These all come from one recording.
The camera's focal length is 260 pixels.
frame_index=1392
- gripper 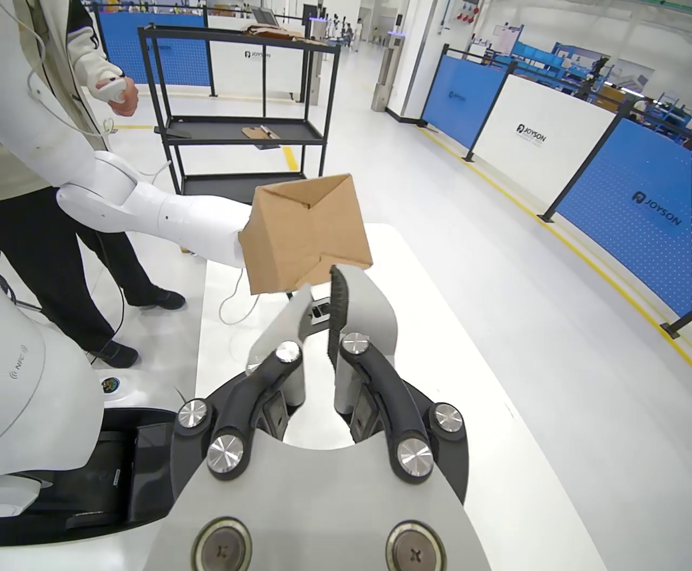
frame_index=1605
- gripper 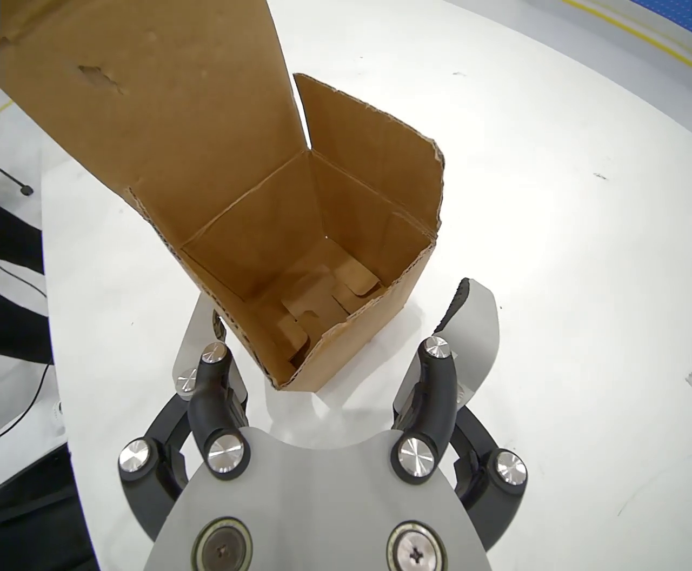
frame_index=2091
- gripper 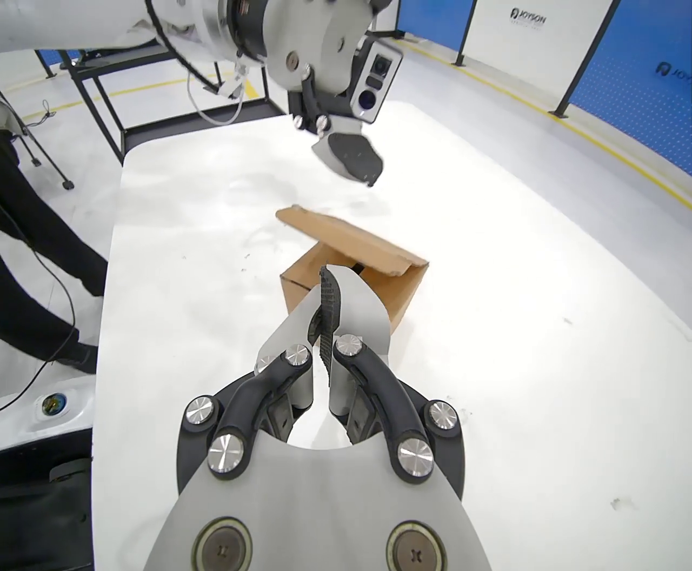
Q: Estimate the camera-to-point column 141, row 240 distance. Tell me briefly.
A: About 0.33 metres from the camera.
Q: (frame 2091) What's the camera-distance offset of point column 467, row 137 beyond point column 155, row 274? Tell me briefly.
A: My estimate is 1.46 metres.
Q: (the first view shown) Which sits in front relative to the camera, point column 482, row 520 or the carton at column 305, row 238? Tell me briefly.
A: The carton at column 305, row 238 is nearer.
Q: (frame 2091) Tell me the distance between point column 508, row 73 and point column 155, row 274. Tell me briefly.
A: roughly 3.42 metres
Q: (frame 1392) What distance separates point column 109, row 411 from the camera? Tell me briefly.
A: Its depth is about 0.69 metres.
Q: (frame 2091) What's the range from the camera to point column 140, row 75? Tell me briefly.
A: About 2.47 metres.
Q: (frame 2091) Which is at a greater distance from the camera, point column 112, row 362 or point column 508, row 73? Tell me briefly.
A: Point column 508, row 73, I'd say.
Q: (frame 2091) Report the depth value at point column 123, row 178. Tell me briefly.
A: That's 0.41 metres.
